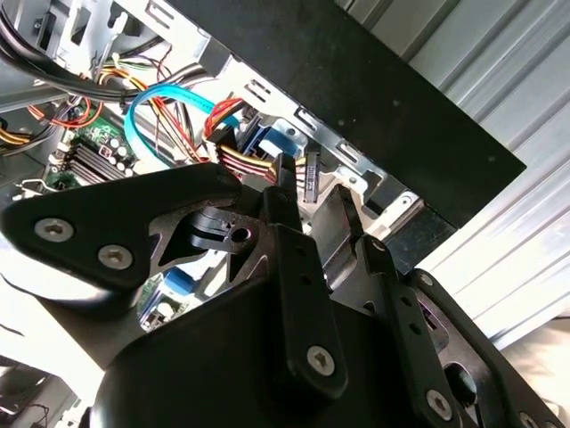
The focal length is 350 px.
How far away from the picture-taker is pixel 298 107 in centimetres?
14.4

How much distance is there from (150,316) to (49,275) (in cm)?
40.0

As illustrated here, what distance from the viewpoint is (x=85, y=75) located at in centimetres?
26.5

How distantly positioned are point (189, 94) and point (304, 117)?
8.7cm

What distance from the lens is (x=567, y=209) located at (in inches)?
12.38

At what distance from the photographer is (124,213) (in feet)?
0.27

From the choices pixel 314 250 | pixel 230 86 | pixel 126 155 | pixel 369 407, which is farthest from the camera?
pixel 126 155

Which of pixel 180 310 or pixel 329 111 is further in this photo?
pixel 180 310

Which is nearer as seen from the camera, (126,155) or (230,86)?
(230,86)

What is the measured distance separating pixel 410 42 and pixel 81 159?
1.033 ft

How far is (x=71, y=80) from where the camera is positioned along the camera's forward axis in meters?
0.24

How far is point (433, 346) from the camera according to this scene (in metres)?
0.08

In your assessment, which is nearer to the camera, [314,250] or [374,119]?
[314,250]

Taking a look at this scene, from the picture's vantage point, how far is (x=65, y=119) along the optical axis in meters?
0.32

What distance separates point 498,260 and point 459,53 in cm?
20.3

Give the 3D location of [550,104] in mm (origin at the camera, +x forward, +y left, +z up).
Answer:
(279, -214, 86)

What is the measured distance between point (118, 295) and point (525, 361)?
28.26 inches

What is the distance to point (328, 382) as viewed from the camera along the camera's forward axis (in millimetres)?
61

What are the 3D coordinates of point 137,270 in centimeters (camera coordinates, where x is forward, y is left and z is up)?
(7.1, 2.9, -1.2)

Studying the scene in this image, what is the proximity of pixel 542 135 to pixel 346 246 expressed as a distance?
26.5cm

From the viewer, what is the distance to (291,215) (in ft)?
0.37

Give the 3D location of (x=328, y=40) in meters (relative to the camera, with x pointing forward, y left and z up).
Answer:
(0.127, -0.016, 0.062)

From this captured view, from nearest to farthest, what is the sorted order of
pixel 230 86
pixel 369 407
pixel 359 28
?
1. pixel 369 407
2. pixel 359 28
3. pixel 230 86
